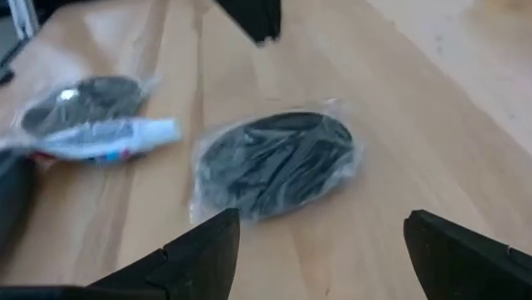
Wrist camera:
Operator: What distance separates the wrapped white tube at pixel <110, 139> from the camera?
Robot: About 211 millimeters.
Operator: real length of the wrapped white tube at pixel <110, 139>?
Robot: Best guess, 89 millimeters.
